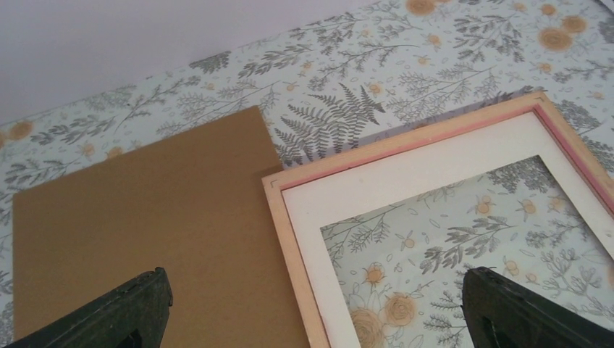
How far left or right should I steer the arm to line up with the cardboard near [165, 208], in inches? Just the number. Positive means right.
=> -6.4
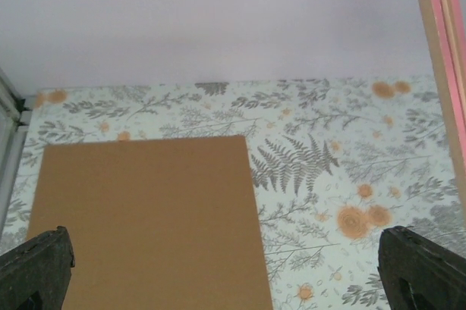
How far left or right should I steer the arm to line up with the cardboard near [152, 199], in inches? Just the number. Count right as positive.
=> -3.8
